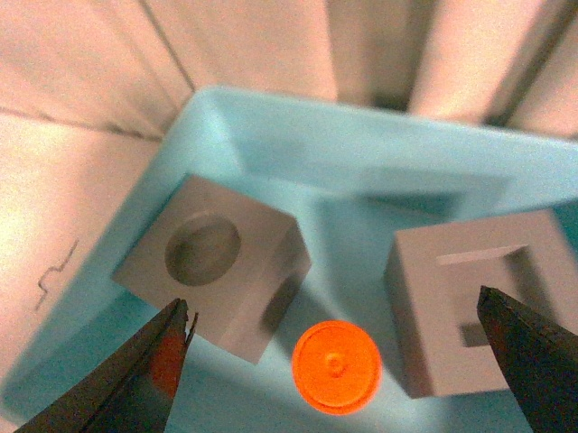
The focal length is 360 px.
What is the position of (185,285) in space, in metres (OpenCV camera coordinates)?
(-0.062, 0.039, 0.216)

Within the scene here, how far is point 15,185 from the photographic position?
1.346ft

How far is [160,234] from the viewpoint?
238mm

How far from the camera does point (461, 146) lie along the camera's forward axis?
22.3 centimetres

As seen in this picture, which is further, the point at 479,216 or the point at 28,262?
the point at 28,262

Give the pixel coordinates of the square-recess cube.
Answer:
(473, 306)

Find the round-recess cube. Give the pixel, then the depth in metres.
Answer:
(216, 262), 0.226 metres

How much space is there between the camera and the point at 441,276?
0.642 ft

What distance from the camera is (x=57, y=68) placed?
30.8 cm

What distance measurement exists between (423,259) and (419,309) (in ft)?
0.10

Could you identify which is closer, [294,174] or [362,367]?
[362,367]

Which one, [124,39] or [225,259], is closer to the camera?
[225,259]

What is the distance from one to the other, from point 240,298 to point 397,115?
0.15 metres

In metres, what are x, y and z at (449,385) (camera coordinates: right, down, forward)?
(0.076, 0.078, 0.169)

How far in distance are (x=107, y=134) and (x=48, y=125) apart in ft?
0.30

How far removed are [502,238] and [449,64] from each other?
101mm

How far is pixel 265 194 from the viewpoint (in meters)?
0.33

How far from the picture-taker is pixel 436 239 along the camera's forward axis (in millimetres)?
207

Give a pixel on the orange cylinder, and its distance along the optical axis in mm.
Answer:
[336,366], 183 mm

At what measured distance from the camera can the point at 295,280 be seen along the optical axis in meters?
0.27
